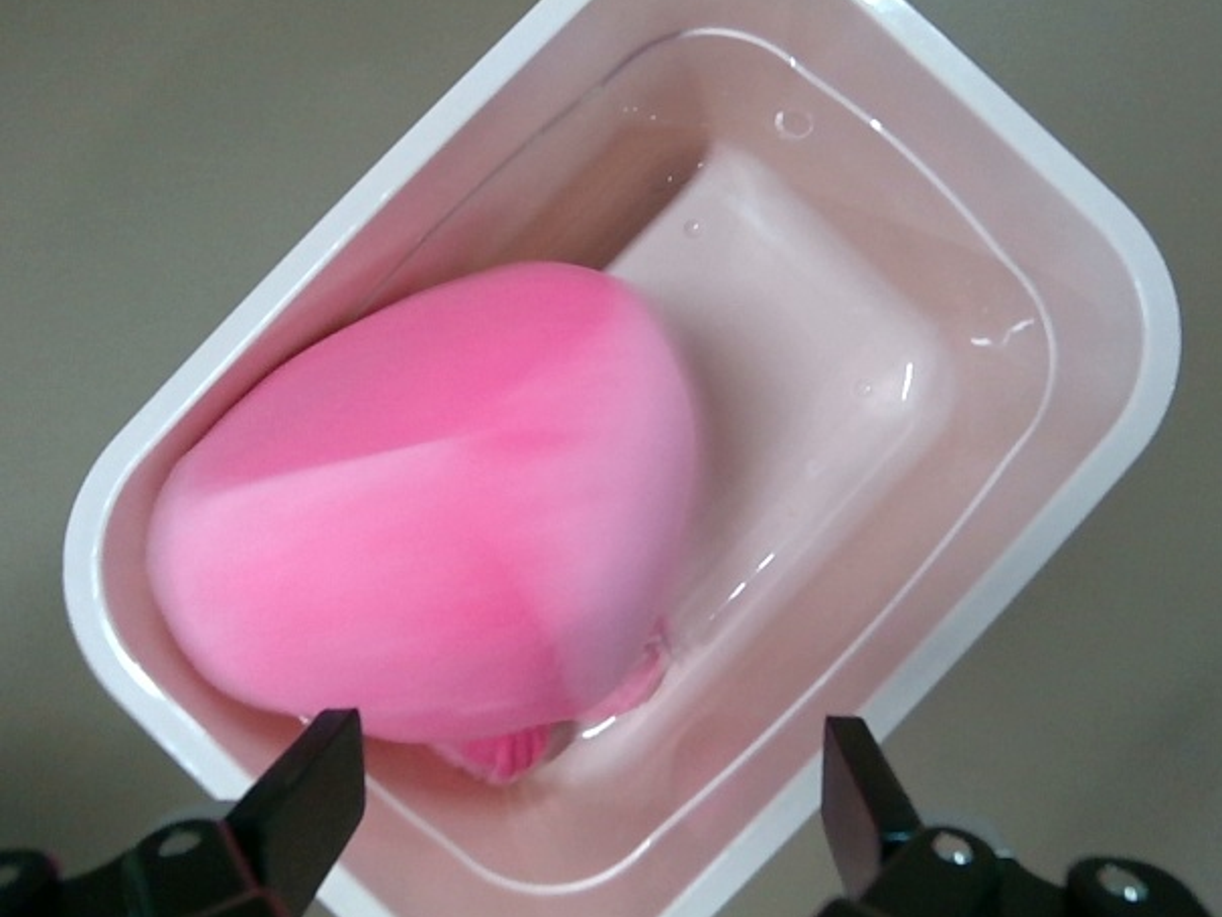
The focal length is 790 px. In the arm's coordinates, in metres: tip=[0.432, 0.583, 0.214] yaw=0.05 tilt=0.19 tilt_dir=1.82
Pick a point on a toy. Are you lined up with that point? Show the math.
Toy: at (425, 525)
Going straight down, the gripper lands at: (631, 640)
Offset right in the picture ≈ -0.062 m
Offset up in the picture ≈ 0.041 m
Picture right, in the arm's axes = (cos(yaw), sin(yaw)) = (cos(0.05), sin(0.05)) = (0.999, 0.050)
Picture up, in the arm's axes = (-sin(yaw), cos(yaw)) = (-0.050, 0.999)
Move = offset right × picture right + offset up × picture up = -0.062 × (0.999, 0.050) + 0.041 × (-0.050, 0.999) = (-0.064, 0.038) m
Goal = tip + move = (0.432, 0.583) + (-0.064, 0.038) = (0.368, 0.621) m
Length of the move = √((-0.064)² + 0.038²) = 0.074 m
Lined up (within 0.02 m)? 0.074 ≥ 0.02, so no
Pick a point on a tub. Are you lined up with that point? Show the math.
Tub: at (1136, 302)
Going straight down, the gripper lands at: (631, 640)
Offset right in the picture ≈ 0.164 m
Offset up in the picture ≈ 0.108 m
Picture right, in the arm's axes = (cos(yaw), sin(yaw)) = (cos(0.05), sin(0.05)) = (0.999, 0.050)
Picture up, in the arm's axes = (-sin(yaw), cos(yaw)) = (-0.050, 0.999)
Move = offset right × picture right + offset up × picture up = 0.164 × (0.999, 0.050) + 0.108 × (-0.050, 0.999) = (0.158, 0.116) m
Goal = tip + move = (0.432, 0.583) + (0.158, 0.116) = (0.590, 0.699) m
Length of the move = √(0.158² + 0.116²) = 0.196 m
Lined up (within 0.02 m)? 0.196 ≥ 0.02, so no
